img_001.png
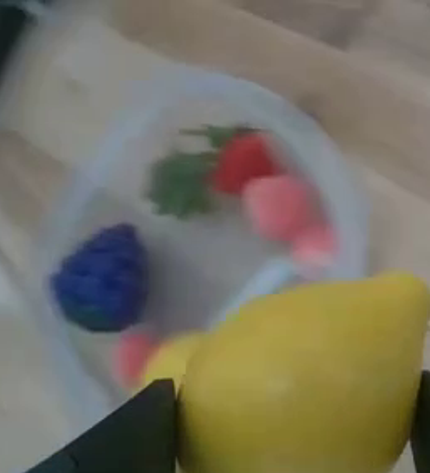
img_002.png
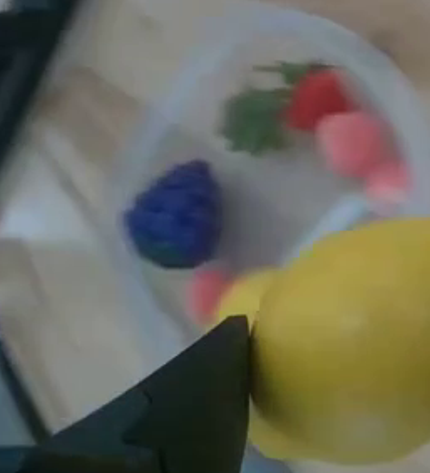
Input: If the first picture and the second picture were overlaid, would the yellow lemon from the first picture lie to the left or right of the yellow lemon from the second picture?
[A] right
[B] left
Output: [B] left
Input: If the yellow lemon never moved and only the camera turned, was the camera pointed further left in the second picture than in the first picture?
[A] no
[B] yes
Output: [B] yes
